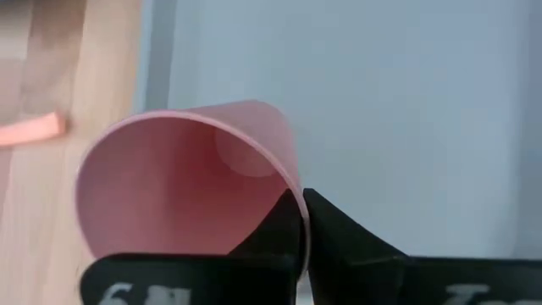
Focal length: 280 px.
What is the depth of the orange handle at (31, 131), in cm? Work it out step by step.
True size ≈ 1.9 cm
Edge pixels: (28, 120), (34, 141)
Size in pixels = √((34 - 28)² + (141 - 120)²) = 22 px
Depth = focal length × true size / size in pixels = 280 × 1.9 / 22 = 24.2 cm
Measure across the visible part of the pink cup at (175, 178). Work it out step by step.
True size ≈ 7.6 cm
Edge pixels: (78, 173), (300, 186)
Size in pixels = √((300 - 78)² + (186 - 173)²) = 222 px
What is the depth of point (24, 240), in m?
0.238
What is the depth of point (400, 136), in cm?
24.2
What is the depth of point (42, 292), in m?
0.237
